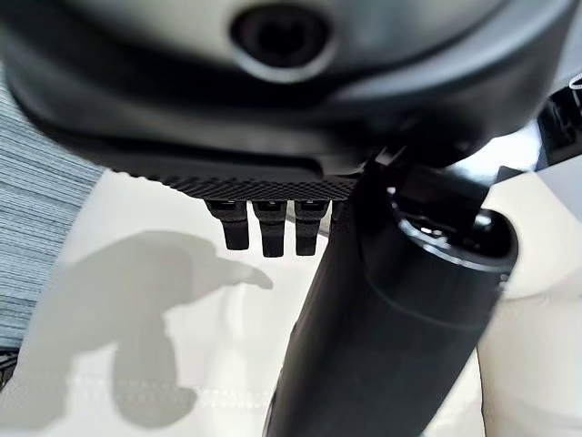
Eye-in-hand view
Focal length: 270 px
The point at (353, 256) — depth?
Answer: 6.8 cm
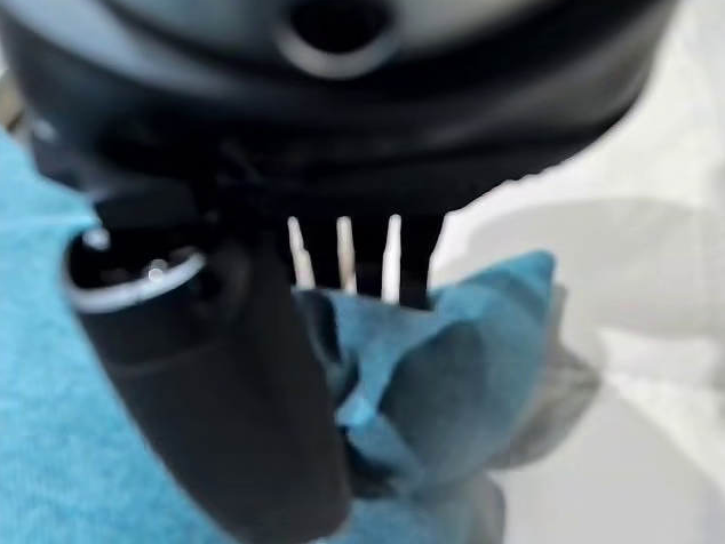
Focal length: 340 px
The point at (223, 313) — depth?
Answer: 5.2 cm
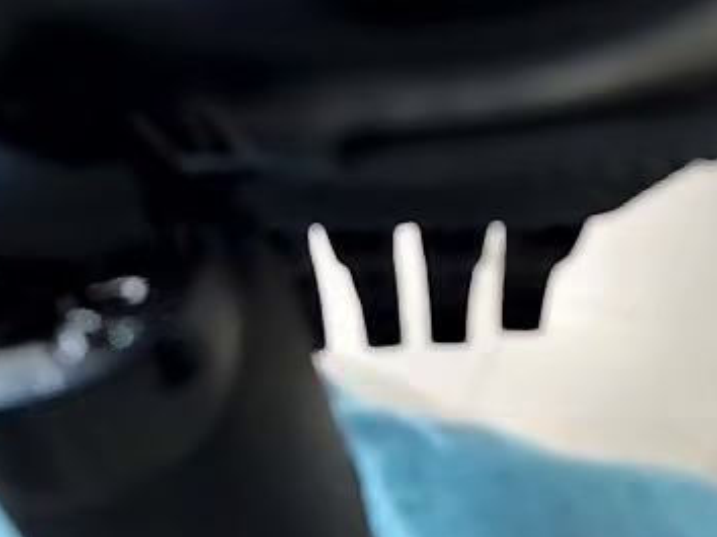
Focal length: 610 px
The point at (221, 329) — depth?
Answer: 6.6 cm
